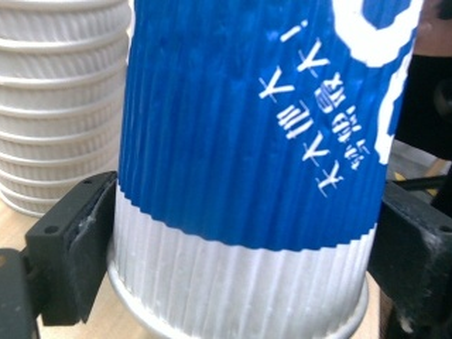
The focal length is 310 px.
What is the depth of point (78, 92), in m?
0.127
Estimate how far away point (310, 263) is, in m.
0.056
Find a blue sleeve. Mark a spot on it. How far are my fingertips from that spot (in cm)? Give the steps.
Where the fingertips would meet: pixel (229, 187), depth ≈ 11.2 cm
Blue sleeve: pixel (242, 127), depth ≈ 4.9 cm
Forward = object depth - fingertip depth = 4.9 - 11.2 = -6.3 cm
Right of the fingertips ≈ -0.4 cm
Down from the fingertips ≈ -1.3 cm
Total distance = √(forward² + right² + down²) = √((-6.3)² + (-0.4)² + (-1.3)²) = 6.4 cm
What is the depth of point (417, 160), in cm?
141.2
